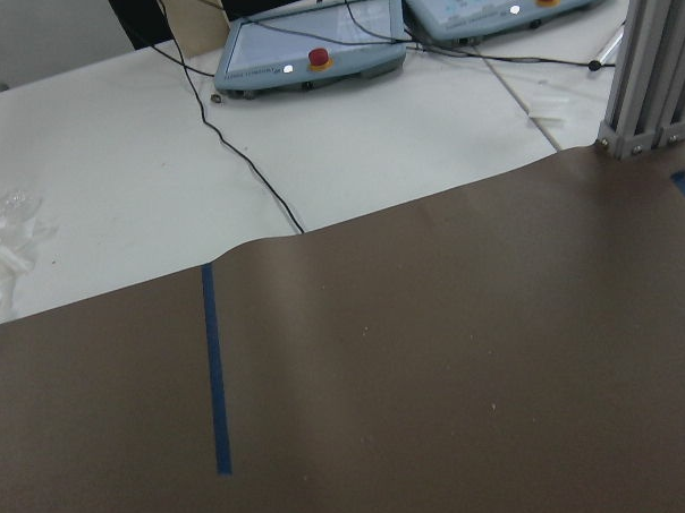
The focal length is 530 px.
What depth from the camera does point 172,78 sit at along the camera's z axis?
2.971 feet

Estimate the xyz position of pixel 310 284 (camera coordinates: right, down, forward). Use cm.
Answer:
(-2.7, 2.4, 43.7)

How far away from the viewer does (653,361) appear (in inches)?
13.41

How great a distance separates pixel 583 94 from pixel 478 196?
32.5 cm

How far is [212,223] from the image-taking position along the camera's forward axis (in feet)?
2.165

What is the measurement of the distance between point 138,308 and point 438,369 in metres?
0.262

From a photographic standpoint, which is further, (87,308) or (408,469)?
(87,308)

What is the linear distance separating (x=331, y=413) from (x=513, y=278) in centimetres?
17.0

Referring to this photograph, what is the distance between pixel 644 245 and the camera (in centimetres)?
39.5

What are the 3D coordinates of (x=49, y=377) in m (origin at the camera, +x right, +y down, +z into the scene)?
(-0.240, 0.099, 0.431)

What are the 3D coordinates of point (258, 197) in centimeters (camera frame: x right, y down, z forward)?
(-10.8, -7.5, 67.3)

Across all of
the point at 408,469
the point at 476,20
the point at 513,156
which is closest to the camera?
the point at 408,469

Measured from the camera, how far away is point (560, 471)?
0.313 metres

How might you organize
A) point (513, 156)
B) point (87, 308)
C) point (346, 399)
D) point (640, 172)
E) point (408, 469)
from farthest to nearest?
point (513, 156) > point (87, 308) > point (640, 172) > point (346, 399) > point (408, 469)

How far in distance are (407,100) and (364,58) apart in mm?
94

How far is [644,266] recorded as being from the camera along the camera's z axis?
385 mm

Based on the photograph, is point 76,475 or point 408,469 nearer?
point 408,469

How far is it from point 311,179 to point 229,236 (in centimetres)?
12.6

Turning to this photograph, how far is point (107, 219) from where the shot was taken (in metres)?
0.705

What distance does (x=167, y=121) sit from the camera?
32.39 inches

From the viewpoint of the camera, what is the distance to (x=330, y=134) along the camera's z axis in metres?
0.722

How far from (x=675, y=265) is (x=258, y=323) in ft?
1.033

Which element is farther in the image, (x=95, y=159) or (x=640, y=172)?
(x=95, y=159)
